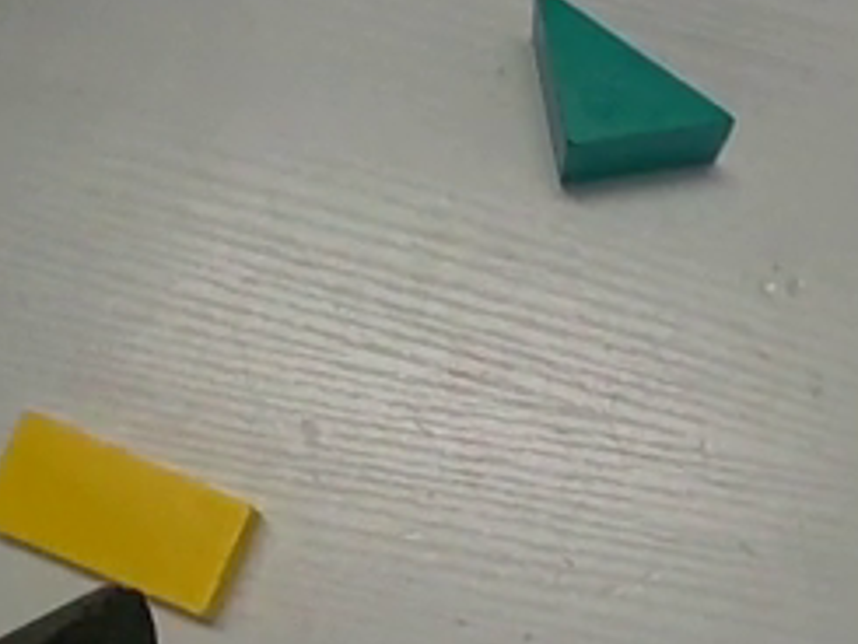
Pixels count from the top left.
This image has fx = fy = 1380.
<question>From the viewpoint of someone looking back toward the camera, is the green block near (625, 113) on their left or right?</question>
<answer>left</answer>
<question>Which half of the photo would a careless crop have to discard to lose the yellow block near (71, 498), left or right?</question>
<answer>left</answer>
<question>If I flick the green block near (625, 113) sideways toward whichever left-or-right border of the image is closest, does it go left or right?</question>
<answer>right</answer>
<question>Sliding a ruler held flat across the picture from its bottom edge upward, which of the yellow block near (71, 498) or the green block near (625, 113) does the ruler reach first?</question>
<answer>the yellow block</answer>
